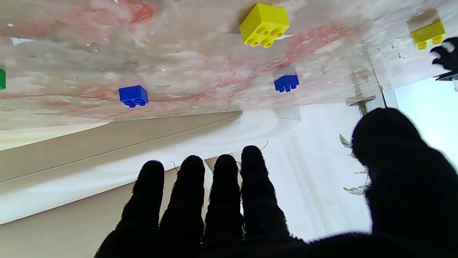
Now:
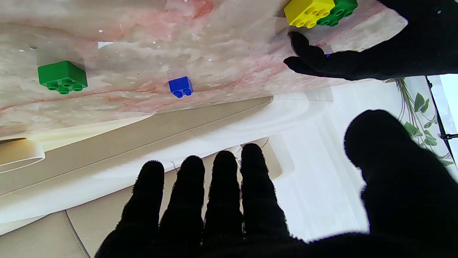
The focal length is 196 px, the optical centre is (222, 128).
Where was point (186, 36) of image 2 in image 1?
[128, 42]
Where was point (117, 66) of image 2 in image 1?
[47, 67]
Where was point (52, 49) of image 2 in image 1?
out of view
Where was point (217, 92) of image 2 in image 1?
[180, 104]
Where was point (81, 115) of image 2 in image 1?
[16, 118]
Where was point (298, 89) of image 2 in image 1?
[267, 106]
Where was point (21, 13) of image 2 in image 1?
out of view
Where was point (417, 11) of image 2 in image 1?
moved
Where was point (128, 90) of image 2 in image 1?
[70, 94]
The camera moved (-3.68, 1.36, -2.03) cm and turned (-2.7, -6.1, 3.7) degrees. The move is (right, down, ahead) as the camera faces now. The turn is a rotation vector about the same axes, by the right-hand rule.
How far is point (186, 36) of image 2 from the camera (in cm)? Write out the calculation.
In image 1: (128, 42)
Lens distortion: small
Corrected for the turn = (128, 42) rotated by (2.7, 6.1, -3.7) degrees = (145, 40)
Disparity in x = 145 − 186 = -41 px
Pixels from centre = 145 − 222 = -77 px
Depth = (focal length × move right − pixels from centre × move ahead) ÷ disparity = (196 × (-3.68) − (-77) × (-2.03)) ÷ (-41) = (-721.28 − 156.31) ÷ (-41) = -877.59 ÷ (-41) = 21.4 cm
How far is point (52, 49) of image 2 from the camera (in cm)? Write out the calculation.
In image 1: out of view, so can't triangulate
Depth ≈ 18.2 cm
